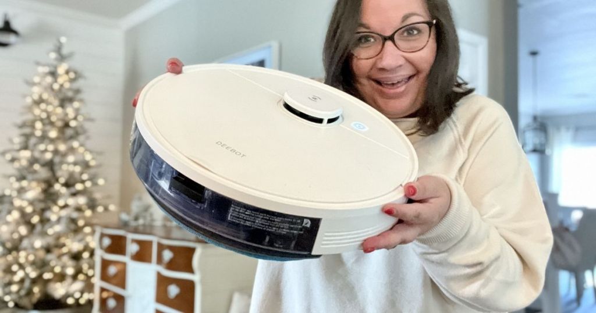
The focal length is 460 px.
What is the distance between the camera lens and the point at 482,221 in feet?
1.67

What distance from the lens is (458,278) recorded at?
531 millimetres

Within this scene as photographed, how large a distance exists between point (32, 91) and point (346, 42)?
342 cm

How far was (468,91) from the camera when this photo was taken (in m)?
0.73

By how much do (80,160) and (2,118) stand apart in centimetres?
82

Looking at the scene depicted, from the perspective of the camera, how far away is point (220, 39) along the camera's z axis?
9.38 ft

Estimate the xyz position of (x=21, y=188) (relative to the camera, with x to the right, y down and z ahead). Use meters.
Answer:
(-1.86, 0.22, 3.07)

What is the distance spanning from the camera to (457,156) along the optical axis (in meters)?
0.65

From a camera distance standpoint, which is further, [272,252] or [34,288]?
[34,288]

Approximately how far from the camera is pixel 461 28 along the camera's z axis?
6.11 ft

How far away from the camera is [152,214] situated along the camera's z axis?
124 inches

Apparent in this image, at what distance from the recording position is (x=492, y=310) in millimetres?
560

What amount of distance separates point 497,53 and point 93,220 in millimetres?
2906

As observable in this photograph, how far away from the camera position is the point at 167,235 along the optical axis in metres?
2.22

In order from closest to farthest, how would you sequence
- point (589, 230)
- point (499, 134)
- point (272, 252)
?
1. point (272, 252)
2. point (499, 134)
3. point (589, 230)

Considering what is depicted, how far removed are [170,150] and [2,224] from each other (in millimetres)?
3225

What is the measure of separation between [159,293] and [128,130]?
82.6 inches

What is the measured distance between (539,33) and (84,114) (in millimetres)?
3188

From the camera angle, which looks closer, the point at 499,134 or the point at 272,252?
the point at 272,252

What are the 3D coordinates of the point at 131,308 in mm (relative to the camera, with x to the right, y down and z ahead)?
(-917, 837, 2508)

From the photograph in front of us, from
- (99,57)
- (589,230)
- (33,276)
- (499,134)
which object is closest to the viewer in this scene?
(499,134)

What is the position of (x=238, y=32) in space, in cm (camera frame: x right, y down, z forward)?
(-36, -74, 272)

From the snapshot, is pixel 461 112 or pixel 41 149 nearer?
pixel 461 112
